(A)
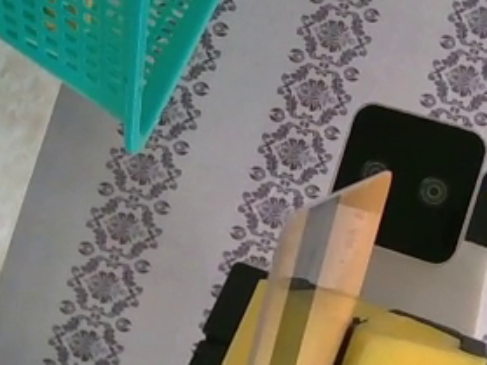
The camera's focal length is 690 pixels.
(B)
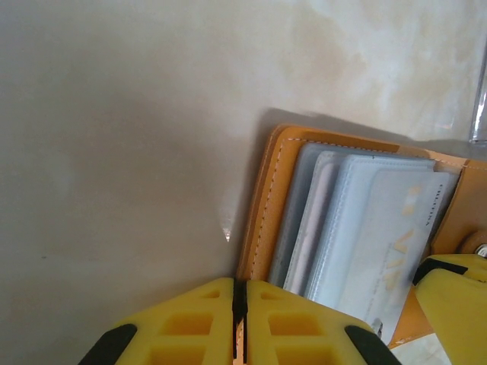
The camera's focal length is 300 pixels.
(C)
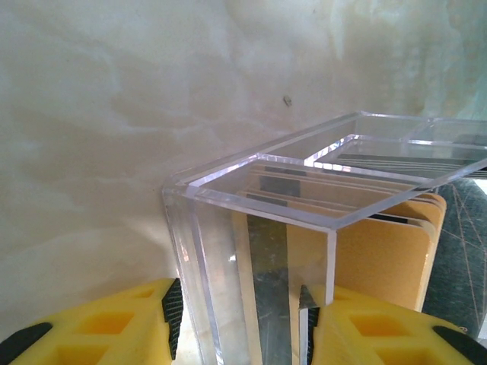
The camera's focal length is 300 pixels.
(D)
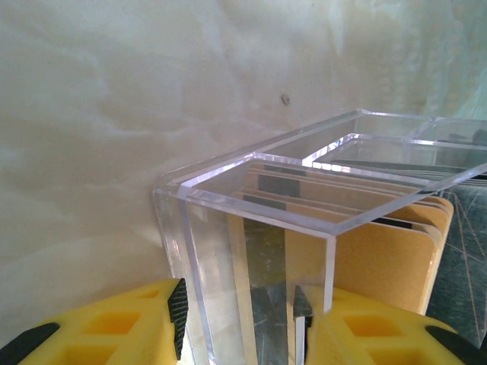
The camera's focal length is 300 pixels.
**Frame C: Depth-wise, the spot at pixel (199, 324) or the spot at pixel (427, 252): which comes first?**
The spot at pixel (427, 252)

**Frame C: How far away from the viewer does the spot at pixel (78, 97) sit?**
67 mm

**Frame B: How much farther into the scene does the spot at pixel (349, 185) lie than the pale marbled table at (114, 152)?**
21 mm

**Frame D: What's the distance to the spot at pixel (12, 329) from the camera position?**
71 mm

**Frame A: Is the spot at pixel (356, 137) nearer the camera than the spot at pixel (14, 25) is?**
Yep

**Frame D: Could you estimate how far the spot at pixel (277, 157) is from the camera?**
95 mm

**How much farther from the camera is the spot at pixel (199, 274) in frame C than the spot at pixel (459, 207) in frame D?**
25 mm

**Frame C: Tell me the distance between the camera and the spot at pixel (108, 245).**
82 mm

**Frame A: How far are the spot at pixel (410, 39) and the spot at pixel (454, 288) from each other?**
496 mm

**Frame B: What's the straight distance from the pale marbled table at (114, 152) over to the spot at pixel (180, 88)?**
21 mm

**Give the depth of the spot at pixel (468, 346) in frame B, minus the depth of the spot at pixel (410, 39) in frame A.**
-543 mm

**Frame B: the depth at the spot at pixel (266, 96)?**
81 mm

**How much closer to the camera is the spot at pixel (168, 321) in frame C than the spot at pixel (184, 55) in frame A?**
407 mm

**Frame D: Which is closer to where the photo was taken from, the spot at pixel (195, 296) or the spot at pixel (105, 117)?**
The spot at pixel (105, 117)

